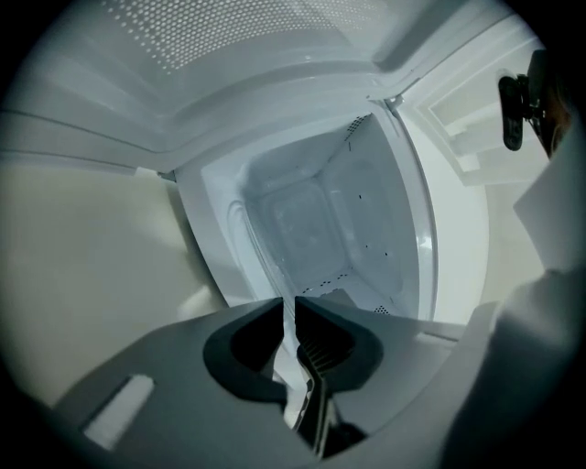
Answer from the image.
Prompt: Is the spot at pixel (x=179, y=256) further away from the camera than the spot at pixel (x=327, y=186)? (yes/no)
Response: no

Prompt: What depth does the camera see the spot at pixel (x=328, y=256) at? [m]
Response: Somewhere near 0.375 meters.

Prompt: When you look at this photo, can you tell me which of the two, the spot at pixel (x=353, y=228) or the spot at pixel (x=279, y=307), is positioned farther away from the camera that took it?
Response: That would be the spot at pixel (x=353, y=228).

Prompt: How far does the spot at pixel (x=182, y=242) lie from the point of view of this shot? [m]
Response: Depth: 0.109 meters.

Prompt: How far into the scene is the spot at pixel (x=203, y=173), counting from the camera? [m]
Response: It's 0.100 meters away.

